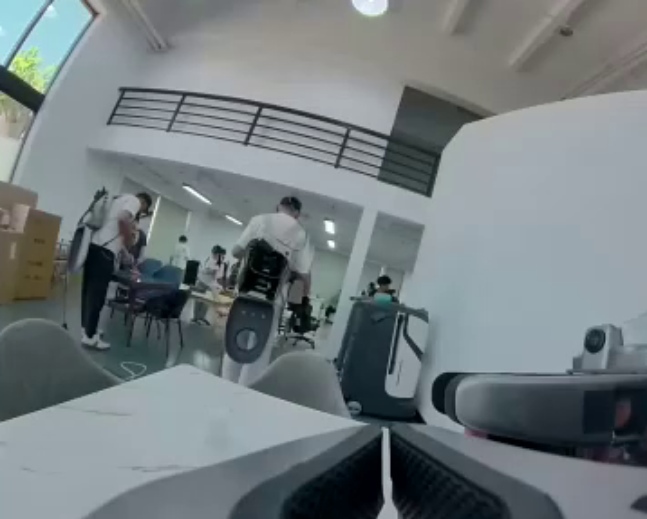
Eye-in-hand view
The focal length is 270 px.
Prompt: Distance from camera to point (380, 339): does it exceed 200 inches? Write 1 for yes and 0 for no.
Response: 0

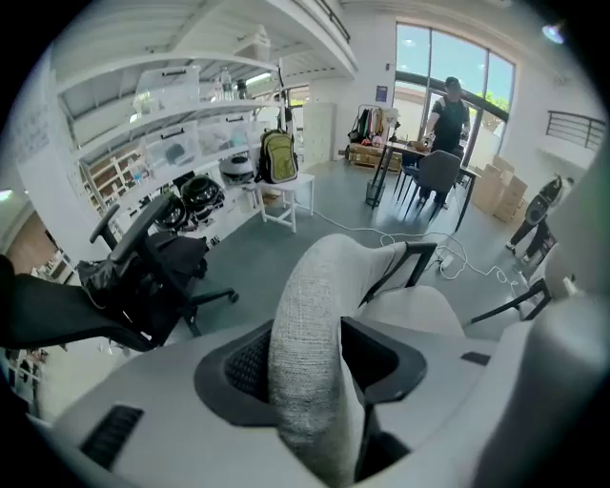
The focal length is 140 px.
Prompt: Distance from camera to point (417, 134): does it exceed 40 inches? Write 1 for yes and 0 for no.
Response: 1

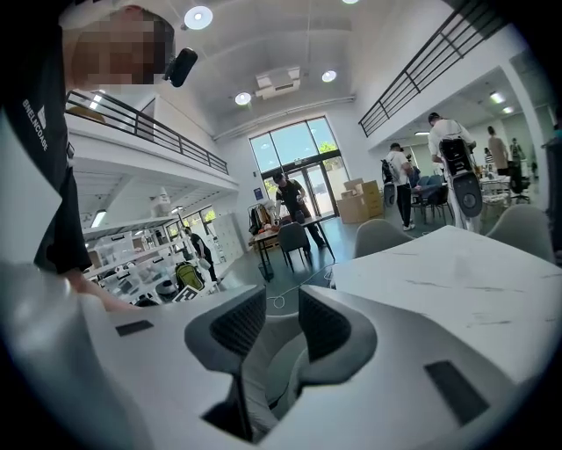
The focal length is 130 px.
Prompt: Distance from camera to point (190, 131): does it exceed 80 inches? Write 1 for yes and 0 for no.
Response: 1

